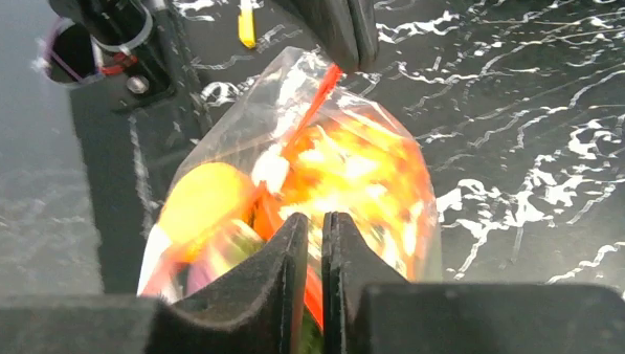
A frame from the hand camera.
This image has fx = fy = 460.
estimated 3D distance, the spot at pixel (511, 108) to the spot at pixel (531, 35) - 9.3cm.
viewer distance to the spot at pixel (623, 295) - 34.9cm.
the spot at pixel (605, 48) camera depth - 43.6cm.
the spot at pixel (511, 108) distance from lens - 42.5cm.
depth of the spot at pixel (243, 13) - 50.4cm.
